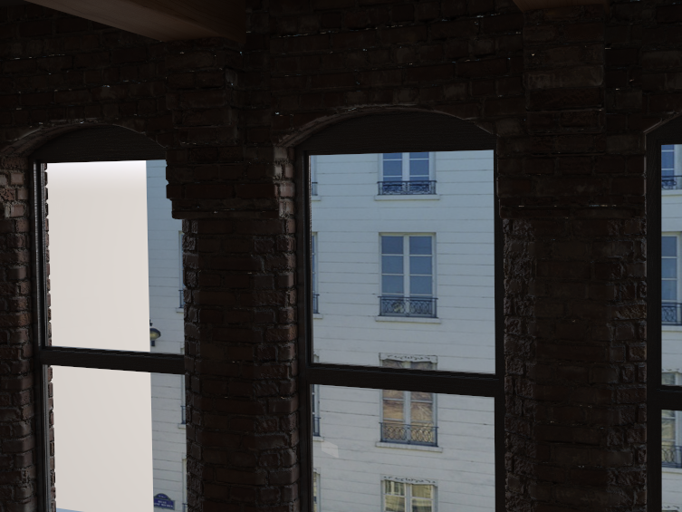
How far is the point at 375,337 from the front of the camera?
11.4 ft

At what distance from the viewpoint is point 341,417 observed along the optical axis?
354cm

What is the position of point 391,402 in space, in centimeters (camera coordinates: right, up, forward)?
(22, -62, 345)

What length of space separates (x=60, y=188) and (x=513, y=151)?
2317mm

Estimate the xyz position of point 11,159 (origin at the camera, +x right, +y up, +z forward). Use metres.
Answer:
(-1.60, 0.47, 3.98)

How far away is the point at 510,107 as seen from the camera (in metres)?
2.94

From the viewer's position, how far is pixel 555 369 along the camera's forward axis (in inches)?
118

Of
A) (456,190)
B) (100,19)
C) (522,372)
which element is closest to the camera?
(100,19)

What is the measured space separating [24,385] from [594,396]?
2760mm

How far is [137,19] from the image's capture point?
2.88 metres

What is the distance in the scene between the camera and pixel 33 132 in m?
3.85

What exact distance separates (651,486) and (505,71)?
1.68m

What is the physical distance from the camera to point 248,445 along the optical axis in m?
3.53

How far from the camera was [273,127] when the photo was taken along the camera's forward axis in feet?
10.9

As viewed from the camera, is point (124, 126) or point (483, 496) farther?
point (124, 126)

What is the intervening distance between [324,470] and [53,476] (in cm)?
149

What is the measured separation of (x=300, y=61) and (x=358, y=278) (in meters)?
0.95

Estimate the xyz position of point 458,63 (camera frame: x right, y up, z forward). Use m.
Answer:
(0.45, 0.73, 3.01)

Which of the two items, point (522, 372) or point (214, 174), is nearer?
point (522, 372)

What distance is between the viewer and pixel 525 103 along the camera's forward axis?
9.58 ft

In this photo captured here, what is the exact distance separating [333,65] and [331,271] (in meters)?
0.90

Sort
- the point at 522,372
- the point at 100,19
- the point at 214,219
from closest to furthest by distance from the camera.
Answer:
the point at 100,19, the point at 522,372, the point at 214,219

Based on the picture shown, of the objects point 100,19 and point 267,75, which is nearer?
point 100,19
